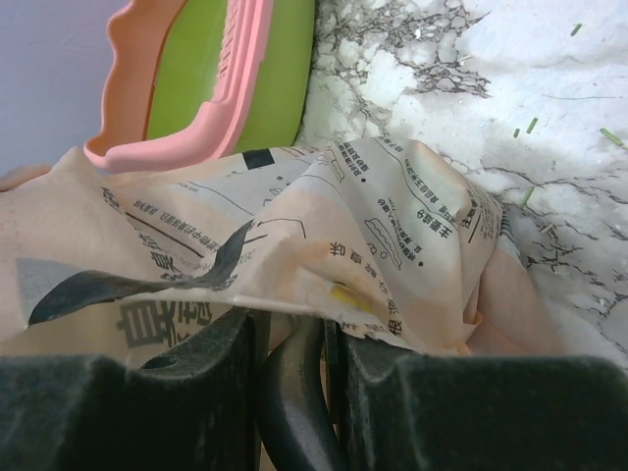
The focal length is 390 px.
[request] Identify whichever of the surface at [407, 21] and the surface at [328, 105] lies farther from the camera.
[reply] the surface at [328, 105]
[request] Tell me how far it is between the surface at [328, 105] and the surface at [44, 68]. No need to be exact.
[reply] approx. 20 inches
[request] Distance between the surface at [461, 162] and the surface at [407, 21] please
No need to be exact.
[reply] approx. 5 inches
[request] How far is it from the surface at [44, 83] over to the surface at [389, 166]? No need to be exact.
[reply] approx. 26 inches
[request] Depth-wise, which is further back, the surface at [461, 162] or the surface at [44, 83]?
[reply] the surface at [44, 83]
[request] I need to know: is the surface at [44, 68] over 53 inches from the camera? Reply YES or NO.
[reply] NO
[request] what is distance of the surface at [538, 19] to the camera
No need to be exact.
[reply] approx. 9 inches
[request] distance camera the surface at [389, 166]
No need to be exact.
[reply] approx. 7 inches
